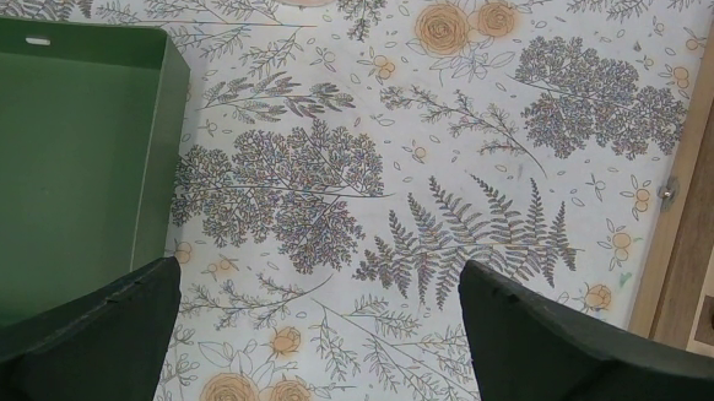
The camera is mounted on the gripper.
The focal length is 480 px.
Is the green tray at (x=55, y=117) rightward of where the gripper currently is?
no

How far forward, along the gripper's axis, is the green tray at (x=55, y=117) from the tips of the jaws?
181mm forward.

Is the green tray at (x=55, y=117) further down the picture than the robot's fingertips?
No.

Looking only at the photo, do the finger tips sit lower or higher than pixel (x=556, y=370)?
Higher.

